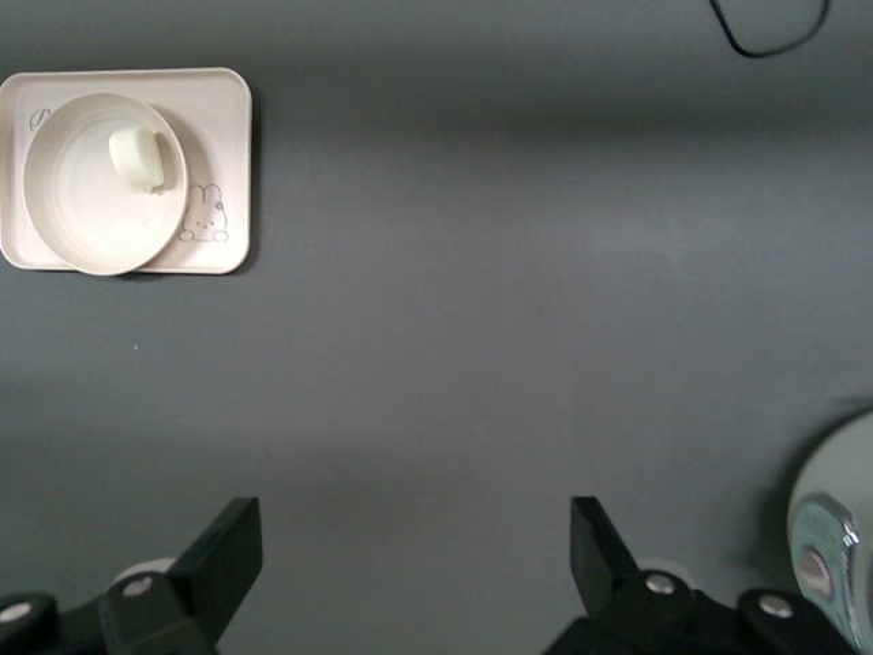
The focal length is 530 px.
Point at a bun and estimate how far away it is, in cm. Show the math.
Location: (139, 158)
Edges: (129, 129), (144, 191)
Apparent span = sqrt((144 - 129)**2 + (191 - 129)**2) = 64 px
Actual span ~ 6.4 cm
Distance = focal length * actual span / apparent span = 530 * 6.4 / 64 = 53.0 cm
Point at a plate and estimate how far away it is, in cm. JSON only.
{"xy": [68, 212], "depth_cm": 60.7}
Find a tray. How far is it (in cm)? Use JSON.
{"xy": [225, 123], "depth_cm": 57.6}
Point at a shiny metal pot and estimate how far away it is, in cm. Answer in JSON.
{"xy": [835, 547], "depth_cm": 42.0}
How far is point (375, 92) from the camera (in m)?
0.553
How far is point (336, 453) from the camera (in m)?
0.578
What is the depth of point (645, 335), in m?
0.529
